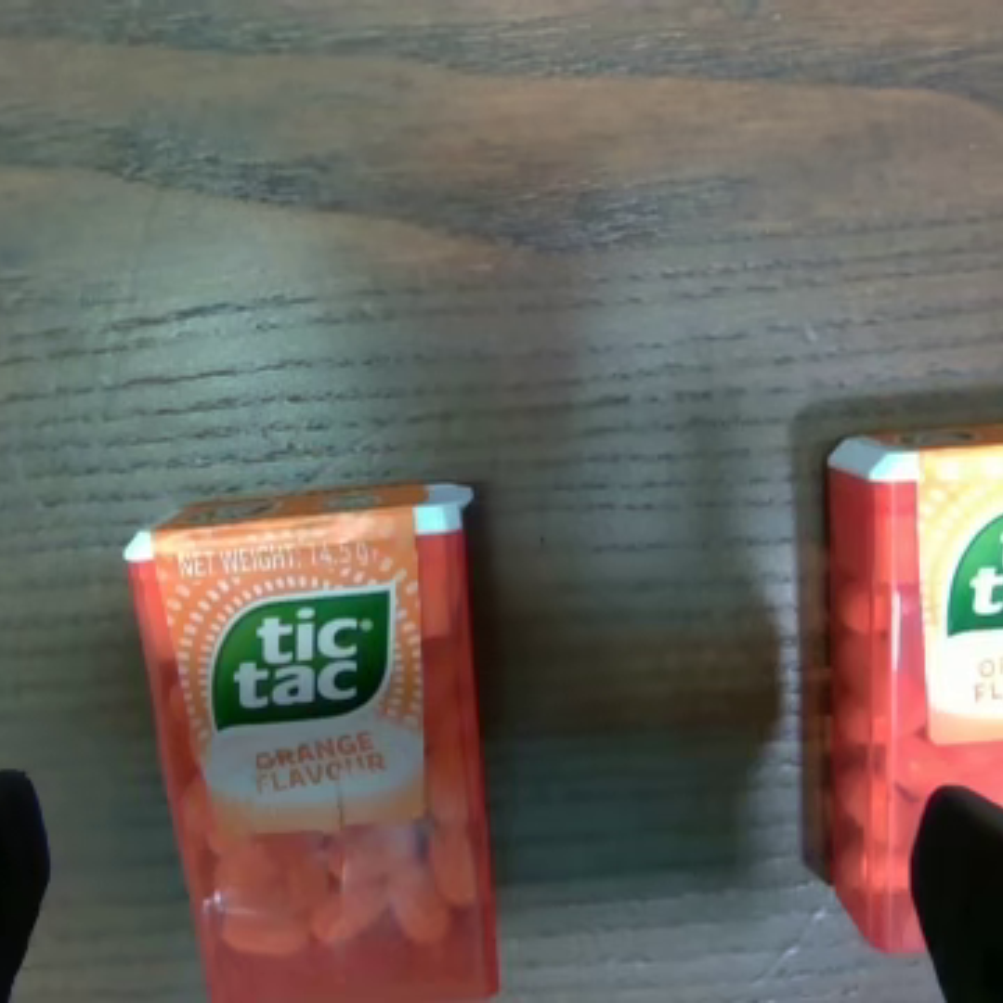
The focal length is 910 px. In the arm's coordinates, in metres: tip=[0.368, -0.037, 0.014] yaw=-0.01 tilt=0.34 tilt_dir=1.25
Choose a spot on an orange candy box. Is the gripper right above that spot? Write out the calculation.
Orange candy box: at (302, 586)
Going straight down, the gripper lands at: (458, 794)
Error right in the picture ≈ -0.017 m
Error up in the picture ≈ 0.026 m
Picture right, in the arm's axes = (cos(yaw), sin(yaw)) = (cos(-0.01), sin(-0.01)) = (1.000, -0.010)
Picture up, in the arm's axes = (-sin(yaw), cos(yaw)) = (0.010, 1.000)
Move = error right · picture right + error up · picture up = -0.017 · (1.000, -0.010) + 0.026 · (0.010, 1.000) = (-0.017, 0.026) m
New position = tip + move = (0.368, -0.037) + (-0.017, 0.026) = (0.351, -0.011) m
Length of the move = √((-0.017)² + 0.026²) = 0.031 m
Lined up (within 0.02 m)? 0.031 ≥ 0.02, so no
